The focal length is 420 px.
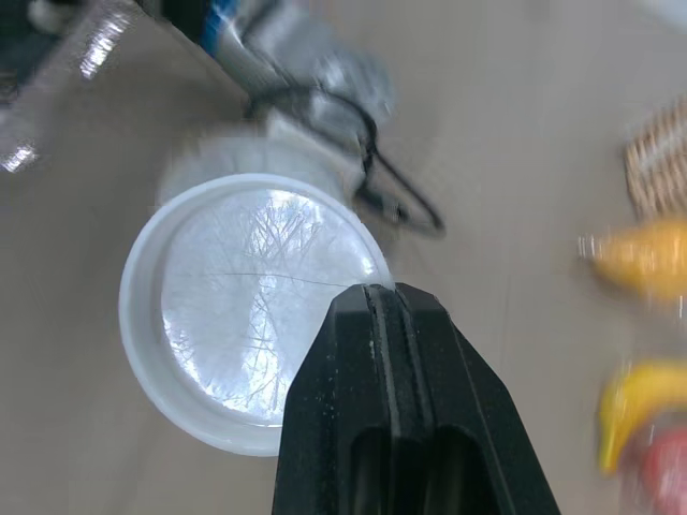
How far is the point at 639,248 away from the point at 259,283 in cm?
34.8

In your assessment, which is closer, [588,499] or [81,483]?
[81,483]

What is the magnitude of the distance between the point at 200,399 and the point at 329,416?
57 mm

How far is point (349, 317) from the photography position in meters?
0.075

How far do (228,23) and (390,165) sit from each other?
15.1 cm

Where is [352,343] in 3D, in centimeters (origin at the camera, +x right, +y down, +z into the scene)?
(0.1, 1.4, 6.9)

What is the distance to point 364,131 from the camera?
0.260 meters

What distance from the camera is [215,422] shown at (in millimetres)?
103

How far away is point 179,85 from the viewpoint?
0.304 meters

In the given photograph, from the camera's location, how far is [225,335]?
0.109 meters

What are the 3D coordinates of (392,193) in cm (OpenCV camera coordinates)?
(3.6, -5.0, 32.8)

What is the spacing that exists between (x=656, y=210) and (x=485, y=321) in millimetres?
231

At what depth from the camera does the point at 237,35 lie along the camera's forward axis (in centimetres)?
26.6

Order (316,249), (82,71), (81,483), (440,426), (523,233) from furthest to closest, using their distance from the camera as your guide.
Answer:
(523,233), (82,71), (81,483), (316,249), (440,426)

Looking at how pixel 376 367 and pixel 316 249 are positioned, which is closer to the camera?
pixel 376 367

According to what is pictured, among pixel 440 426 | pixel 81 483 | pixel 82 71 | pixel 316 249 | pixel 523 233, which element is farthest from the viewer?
pixel 523 233

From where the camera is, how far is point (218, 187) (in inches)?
3.97

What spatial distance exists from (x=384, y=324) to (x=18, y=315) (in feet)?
0.781

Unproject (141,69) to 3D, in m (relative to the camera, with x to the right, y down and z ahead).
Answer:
(-0.147, -0.136, 0.300)

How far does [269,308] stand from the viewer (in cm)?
11.1

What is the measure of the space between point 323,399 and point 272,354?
5.0cm

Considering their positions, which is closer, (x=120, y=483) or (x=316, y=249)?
(x=316, y=249)

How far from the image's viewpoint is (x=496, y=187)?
366 millimetres
